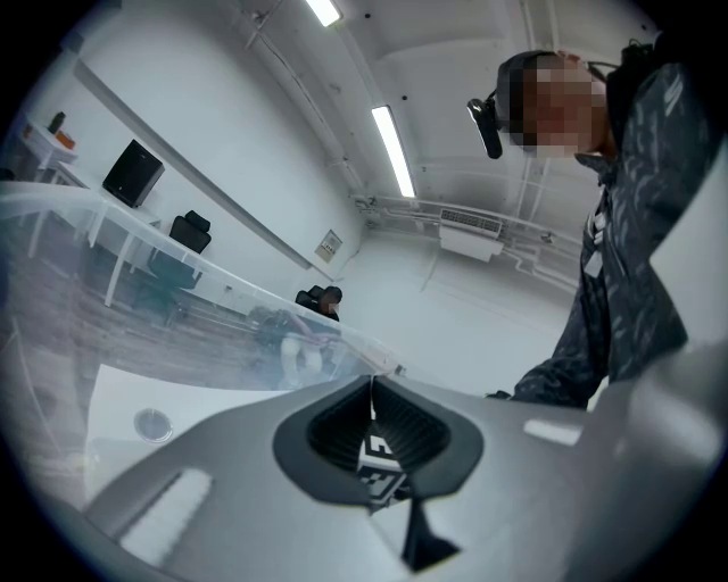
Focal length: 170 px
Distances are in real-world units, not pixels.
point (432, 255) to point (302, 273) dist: 243.9 centimetres.
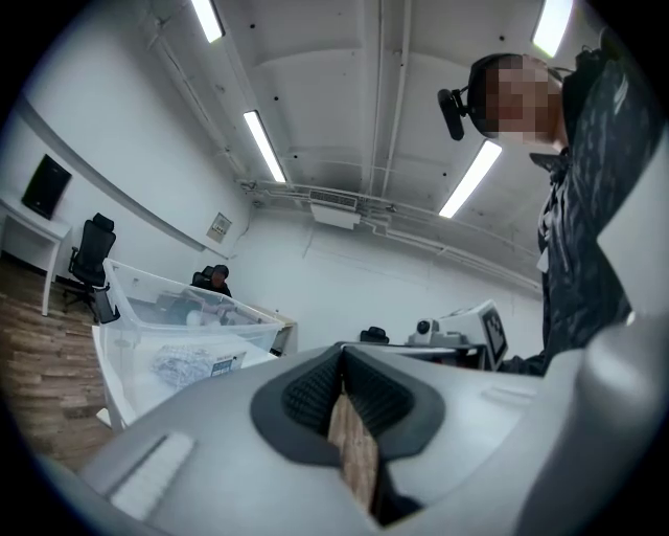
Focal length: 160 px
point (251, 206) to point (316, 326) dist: 321.7 centimetres.
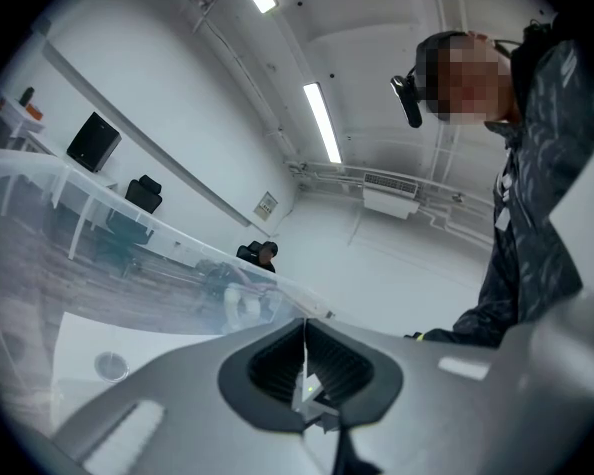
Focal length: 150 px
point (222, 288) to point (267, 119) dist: 308.9 centimetres.
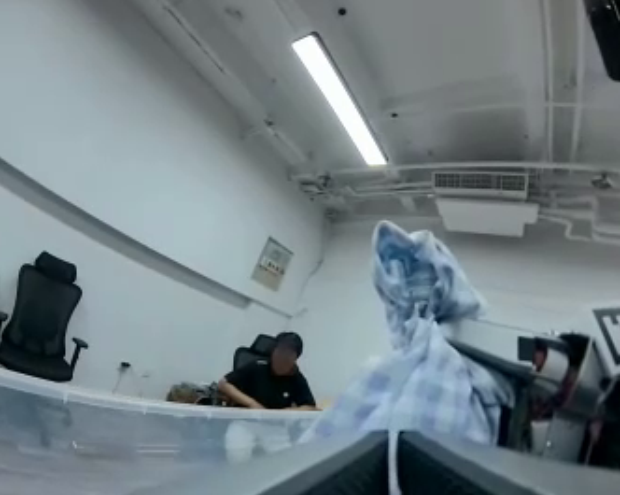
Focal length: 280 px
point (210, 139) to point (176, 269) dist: 129.6 centimetres.
